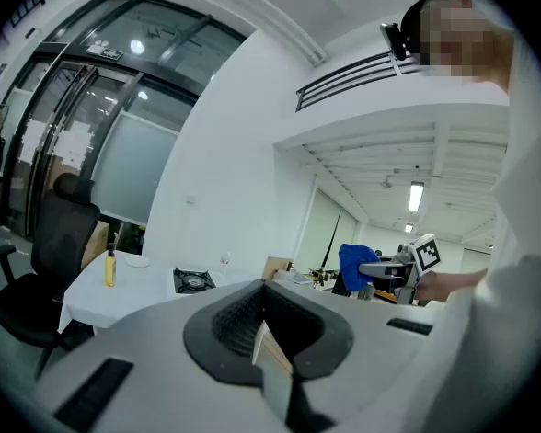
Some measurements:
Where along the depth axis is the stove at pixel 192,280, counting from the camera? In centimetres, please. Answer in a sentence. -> Measured from the camera, the stove at pixel 192,280 is 62 centimetres away.
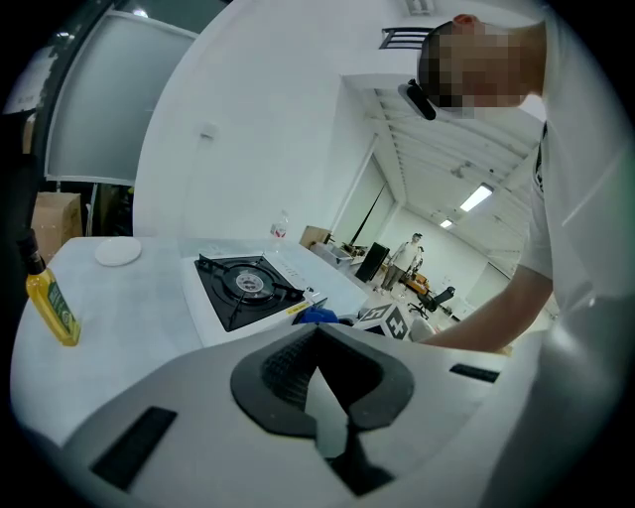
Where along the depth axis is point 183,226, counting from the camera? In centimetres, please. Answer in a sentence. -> Measured from the camera, point 183,226 is 87 centimetres away.
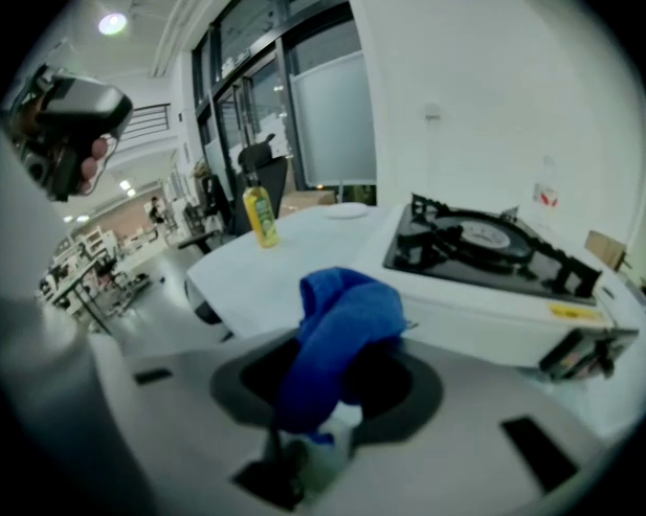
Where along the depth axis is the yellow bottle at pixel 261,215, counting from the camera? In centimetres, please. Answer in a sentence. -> Measured from the camera, the yellow bottle at pixel 261,215 is 34 centimetres away.
